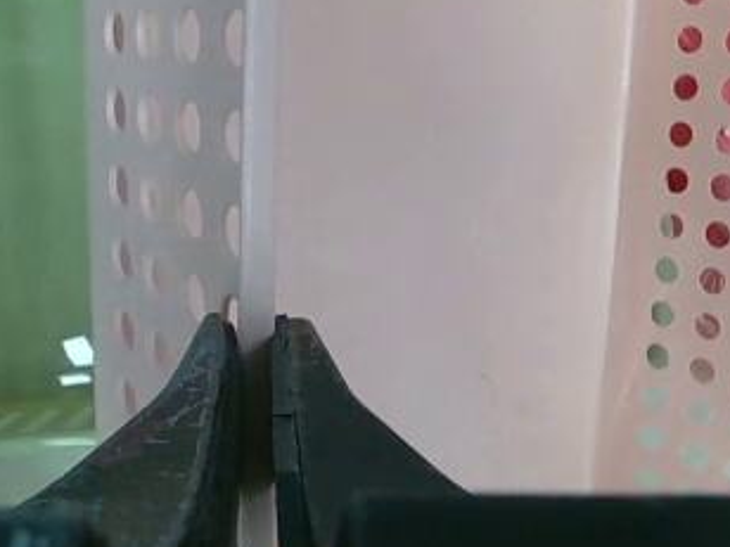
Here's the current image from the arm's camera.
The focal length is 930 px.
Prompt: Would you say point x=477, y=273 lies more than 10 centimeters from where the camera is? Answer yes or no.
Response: yes

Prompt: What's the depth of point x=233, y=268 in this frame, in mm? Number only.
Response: 138

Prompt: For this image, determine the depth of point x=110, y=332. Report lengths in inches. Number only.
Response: 7.6

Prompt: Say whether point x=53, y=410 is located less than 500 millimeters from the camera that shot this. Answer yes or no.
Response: yes

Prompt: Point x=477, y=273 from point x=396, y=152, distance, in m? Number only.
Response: 0.046

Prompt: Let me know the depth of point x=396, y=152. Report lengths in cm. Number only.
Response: 24.7

